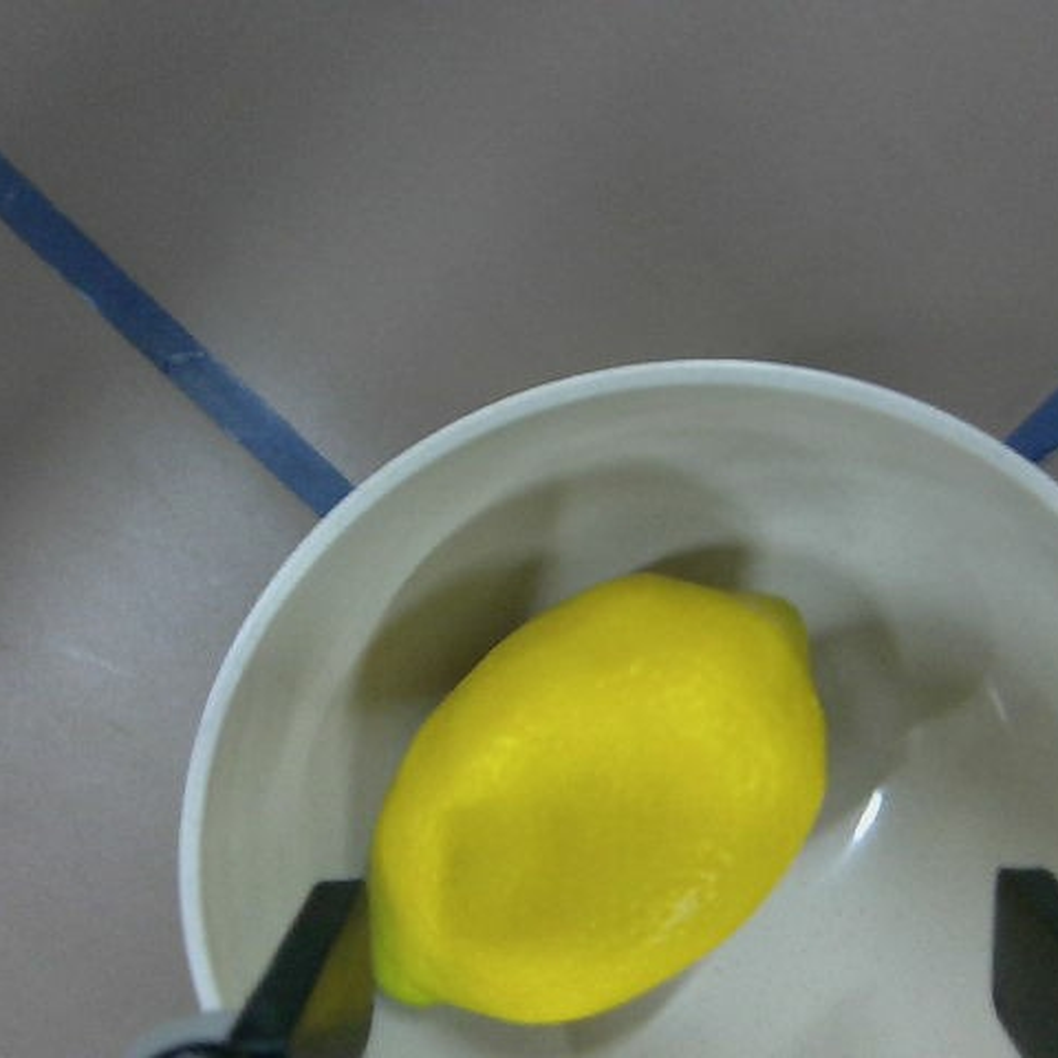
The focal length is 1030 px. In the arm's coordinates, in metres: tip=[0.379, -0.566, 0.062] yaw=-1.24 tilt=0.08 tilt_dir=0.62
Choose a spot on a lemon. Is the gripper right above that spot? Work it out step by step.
Lemon: at (600, 803)
Going straight down, the gripper lands at: (673, 884)
Gap right in the picture ≈ -0.011 m
Gap up in the picture ≈ 0.013 m
Picture right, in the arm's axes = (cos(yaw), sin(yaw)) = (cos(-1.24), sin(-1.24)) = (0.325, -0.946)
Picture up, in the arm's axes = (-sin(yaw), cos(yaw)) = (0.946, 0.325)
Move = gap right * picture right + gap up * picture up = -0.011 * (0.325, -0.946) + 0.013 * (0.946, 0.325) = (0.009, 0.015) m
Target = tip + move = (0.379, -0.566) + (0.009, 0.015) = (0.388, -0.551) m
Distance to move = sqrt(0.009^2 + 0.015^2) = 0.017 m
Lined up (within 0.02 m)? 0.017 < 0.02, so yes
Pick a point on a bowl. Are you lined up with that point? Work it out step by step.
Bowl: at (948, 563)
Going straight down, the gripper lands at: (673, 884)
Gap right in the picture ≈ 0.051 m
Gap up in the picture ≈ 0.049 m
Picture right, in the arm's axes = (cos(yaw), sin(yaw)) = (cos(-1.24), sin(-1.24)) = (0.325, -0.946)
Picture up, in the arm's axes = (-sin(yaw), cos(yaw)) = (0.946, 0.325)
Move = gap right * picture right + gap up * picture up = 0.051 * (0.325, -0.946) + 0.049 * (0.946, 0.325) = (0.063, -0.032) m
Target = tip + move = (0.379, -0.566) + (0.063, -0.032) = (0.442, -0.598) m
Distance to move = sqrt(0.063^2 + (-0.032)^2) = 0.071 m
Lined up (within 0.02 m)? 0.071 >= 0.02, so no
